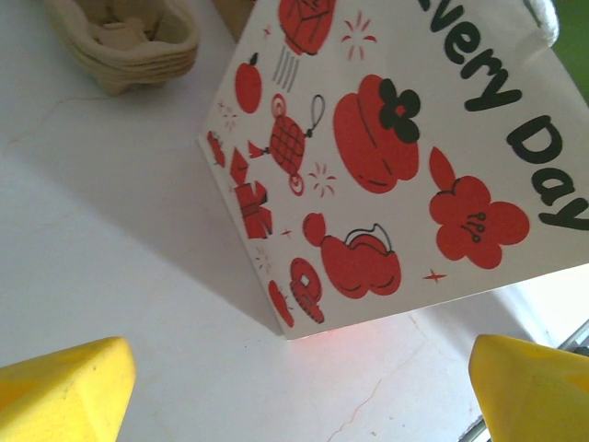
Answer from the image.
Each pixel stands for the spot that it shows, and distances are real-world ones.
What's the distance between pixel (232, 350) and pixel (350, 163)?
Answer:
They're about 18.1 centimetres apart.
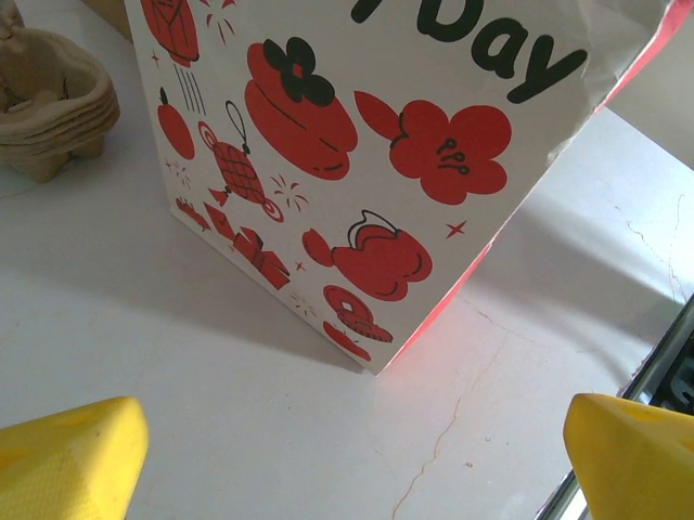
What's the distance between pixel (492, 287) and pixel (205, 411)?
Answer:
They're about 25.3 centimetres apart.
